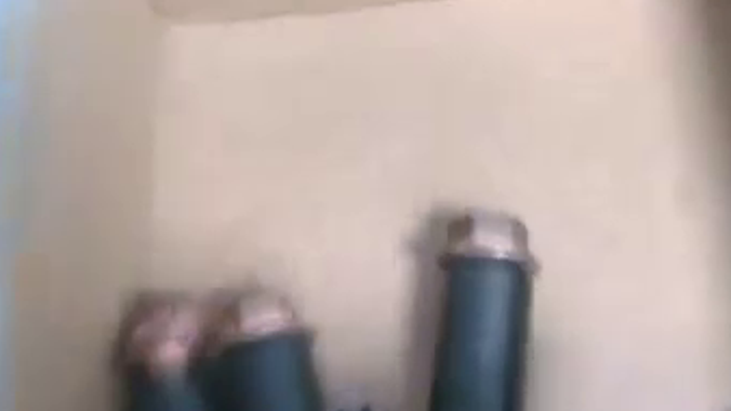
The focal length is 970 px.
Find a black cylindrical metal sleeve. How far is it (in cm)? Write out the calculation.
Location: (485, 319)
Edge pixels: (435, 353), (524, 360)
Size in the image = √((524 − 435)² + (360 − 353)²) = 89 px
True size ≈ 1.7 cm
Distance = focal length × true size / size in the image = 970 × 1.7 / 89 = 18.5 cm
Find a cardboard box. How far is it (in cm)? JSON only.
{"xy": [639, 35], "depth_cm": 22.4}
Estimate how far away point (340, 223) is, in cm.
21.4
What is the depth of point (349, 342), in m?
0.204
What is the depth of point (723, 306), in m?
0.200
